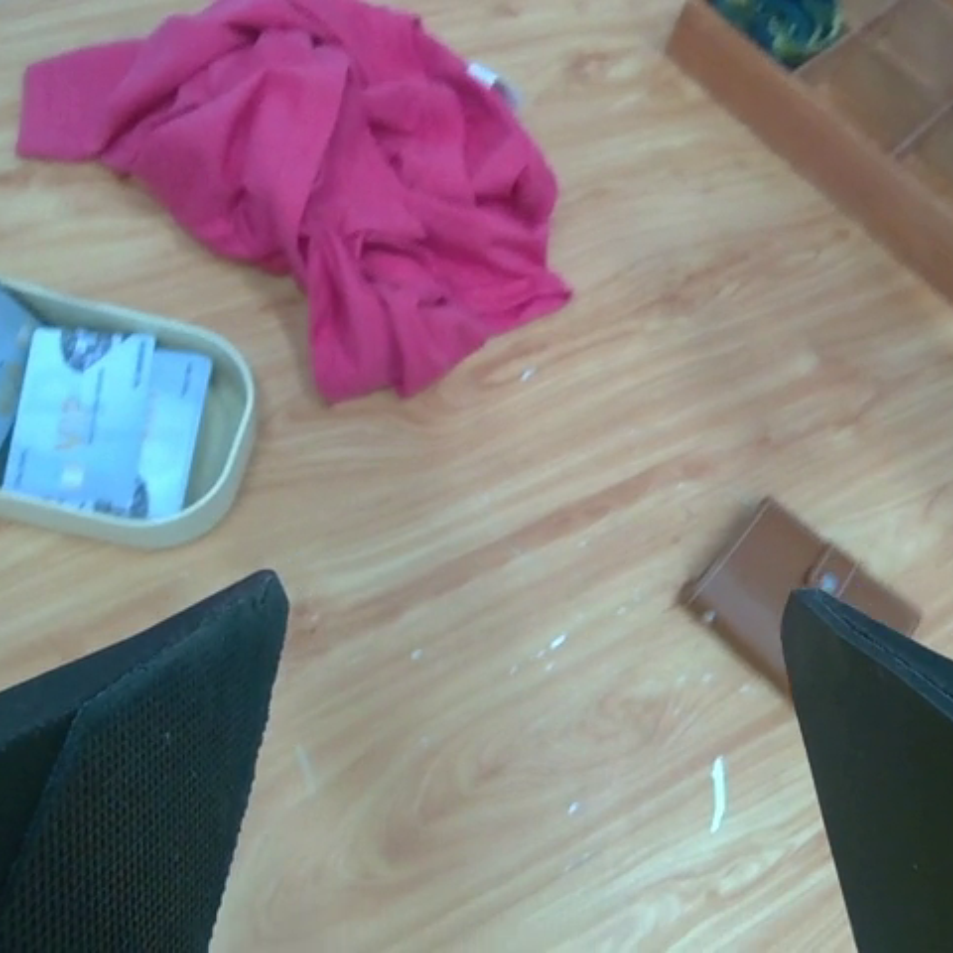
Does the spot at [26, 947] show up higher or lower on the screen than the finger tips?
lower

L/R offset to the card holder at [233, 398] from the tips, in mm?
152 millimetres to the left

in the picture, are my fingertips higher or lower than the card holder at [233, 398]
lower

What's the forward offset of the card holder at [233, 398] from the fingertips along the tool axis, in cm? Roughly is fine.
22 centimetres

